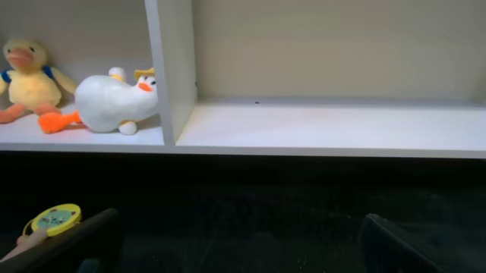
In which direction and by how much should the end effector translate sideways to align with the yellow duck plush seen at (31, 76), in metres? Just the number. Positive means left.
+0.316

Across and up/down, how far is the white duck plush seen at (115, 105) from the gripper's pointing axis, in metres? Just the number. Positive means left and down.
[+0.157, +0.032]

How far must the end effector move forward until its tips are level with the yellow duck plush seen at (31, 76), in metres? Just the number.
0.285

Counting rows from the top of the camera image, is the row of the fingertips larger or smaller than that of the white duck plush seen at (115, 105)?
larger

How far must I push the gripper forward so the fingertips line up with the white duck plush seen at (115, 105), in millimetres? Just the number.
208

